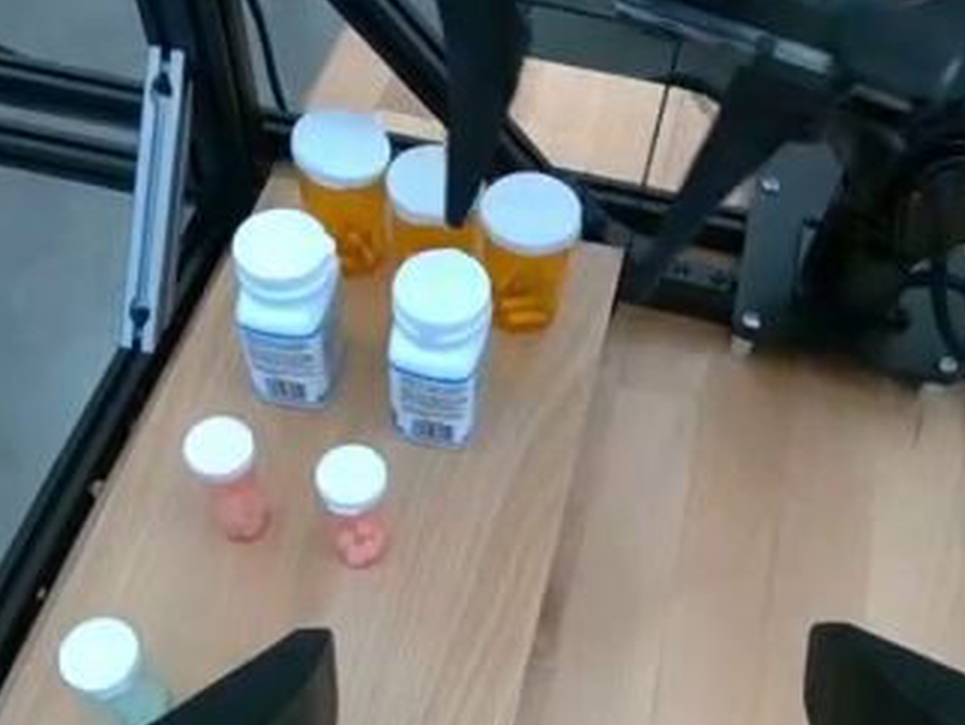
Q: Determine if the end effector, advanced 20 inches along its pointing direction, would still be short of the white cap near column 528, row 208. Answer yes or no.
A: no
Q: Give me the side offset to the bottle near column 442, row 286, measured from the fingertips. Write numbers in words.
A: one inch left
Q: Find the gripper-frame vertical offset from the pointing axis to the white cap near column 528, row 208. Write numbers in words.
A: one inch up
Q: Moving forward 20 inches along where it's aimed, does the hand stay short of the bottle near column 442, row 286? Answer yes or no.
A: no
